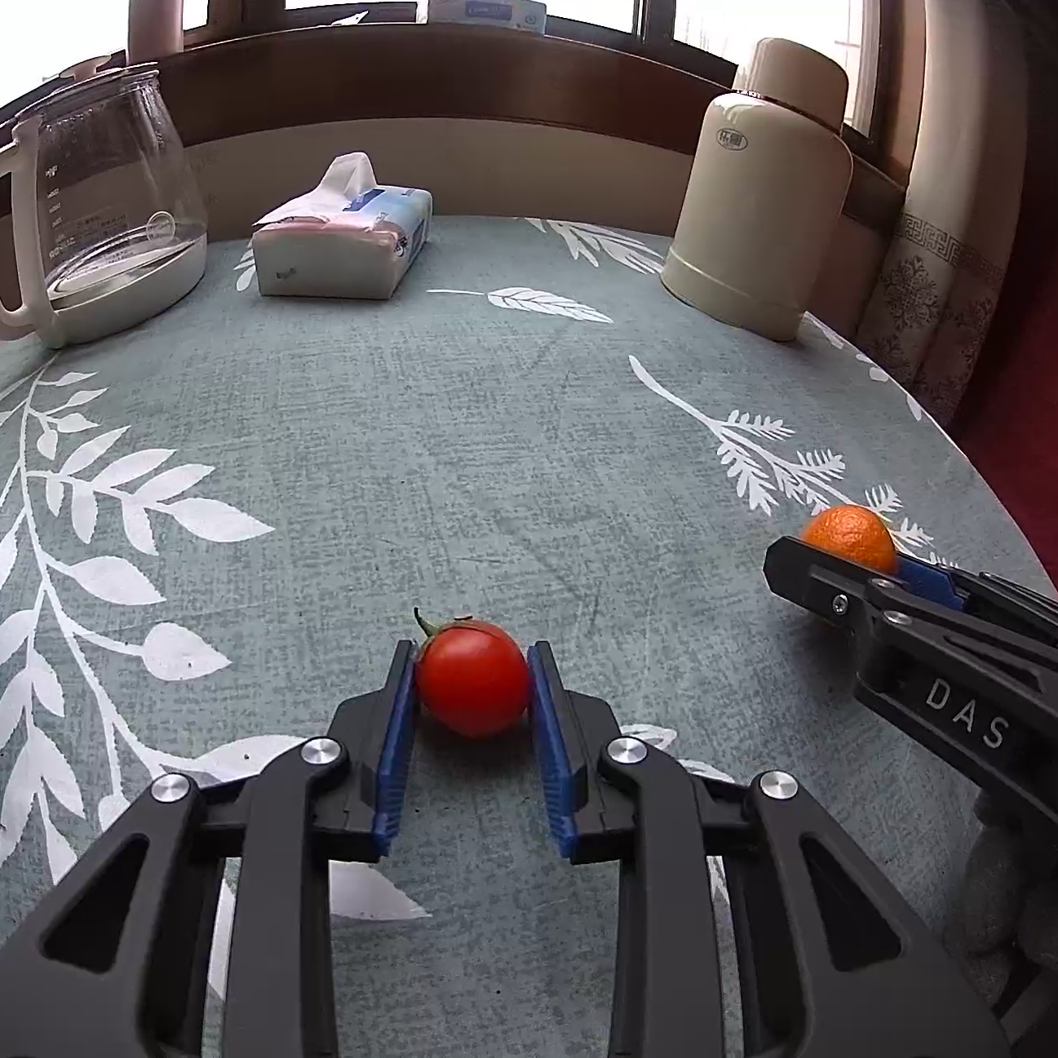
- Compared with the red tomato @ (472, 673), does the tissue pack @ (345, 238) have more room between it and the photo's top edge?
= no
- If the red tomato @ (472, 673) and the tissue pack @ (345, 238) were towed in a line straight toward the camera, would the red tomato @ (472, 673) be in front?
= yes
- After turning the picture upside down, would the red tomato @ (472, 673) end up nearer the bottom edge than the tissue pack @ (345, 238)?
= no
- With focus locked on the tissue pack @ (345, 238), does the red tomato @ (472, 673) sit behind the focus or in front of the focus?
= in front of the focus
